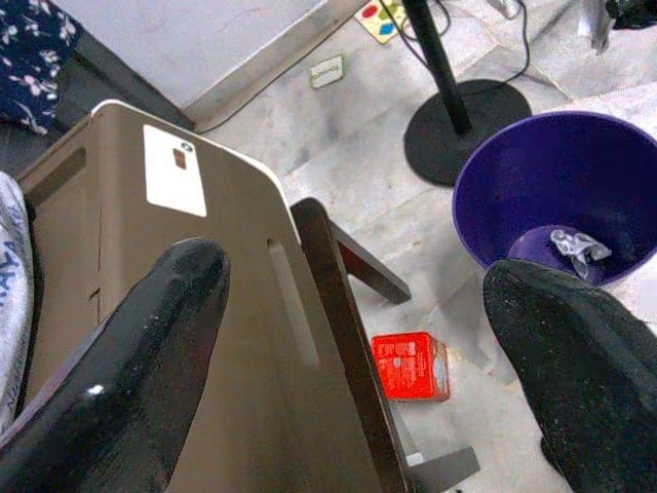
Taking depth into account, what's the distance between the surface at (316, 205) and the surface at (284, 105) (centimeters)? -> 78.4 centimeters.
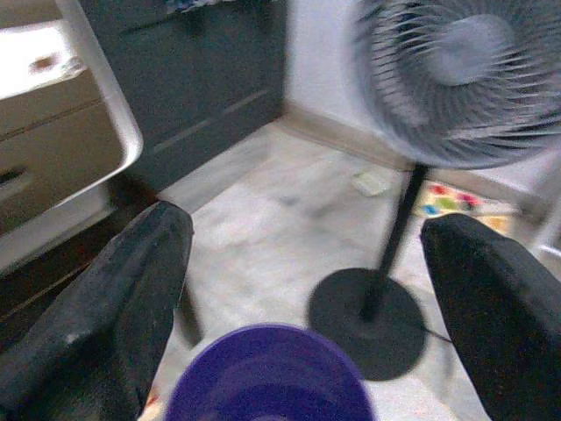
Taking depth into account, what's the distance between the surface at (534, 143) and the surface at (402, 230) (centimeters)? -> 29.5 centimeters.
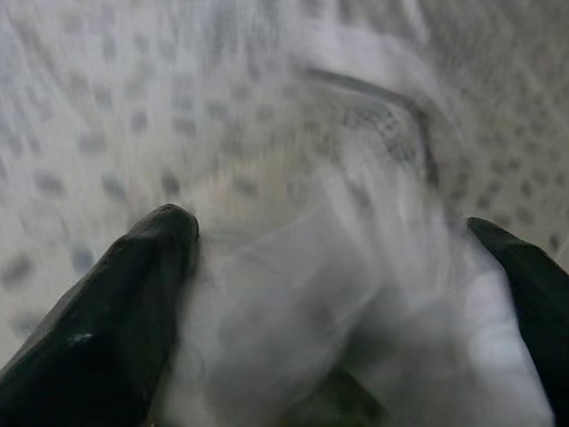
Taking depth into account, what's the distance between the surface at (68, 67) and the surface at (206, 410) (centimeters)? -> 11.6 centimeters.
